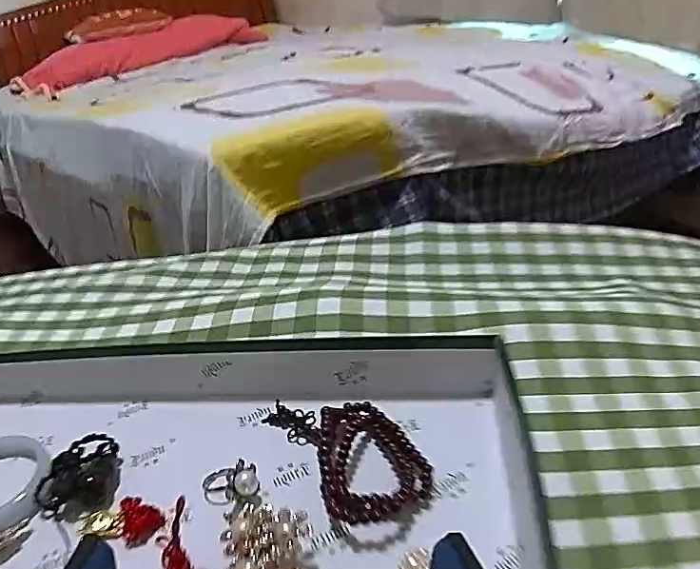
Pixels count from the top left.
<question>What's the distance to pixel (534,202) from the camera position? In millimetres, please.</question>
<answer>The depth is 863 mm.</answer>
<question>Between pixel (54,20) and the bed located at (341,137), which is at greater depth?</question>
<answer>Pixel (54,20) is more distant.</answer>
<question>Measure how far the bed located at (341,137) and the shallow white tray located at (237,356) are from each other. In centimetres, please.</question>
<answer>It's about 38.3 cm.</answer>
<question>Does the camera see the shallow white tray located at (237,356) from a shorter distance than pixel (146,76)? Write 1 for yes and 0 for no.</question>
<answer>1</answer>
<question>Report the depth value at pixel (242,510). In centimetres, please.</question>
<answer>Roughly 24.1 cm from the viewpoint.</answer>
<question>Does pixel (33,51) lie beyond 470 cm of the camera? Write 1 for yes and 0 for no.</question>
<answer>0</answer>
